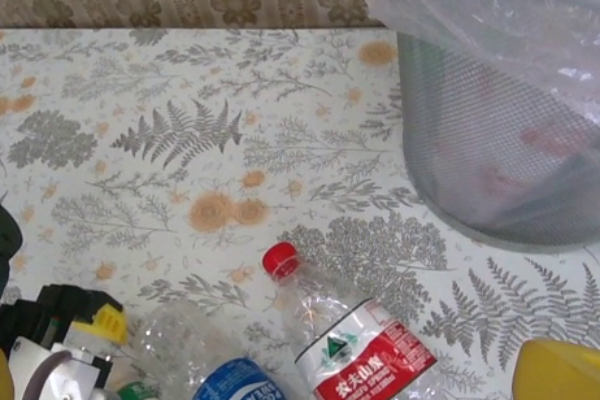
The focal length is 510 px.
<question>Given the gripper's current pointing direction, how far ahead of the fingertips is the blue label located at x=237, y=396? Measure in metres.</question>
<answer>I'd say 0.184 m.</answer>
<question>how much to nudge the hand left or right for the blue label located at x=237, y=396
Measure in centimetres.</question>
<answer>Should be 1.4 cm to the left.</answer>
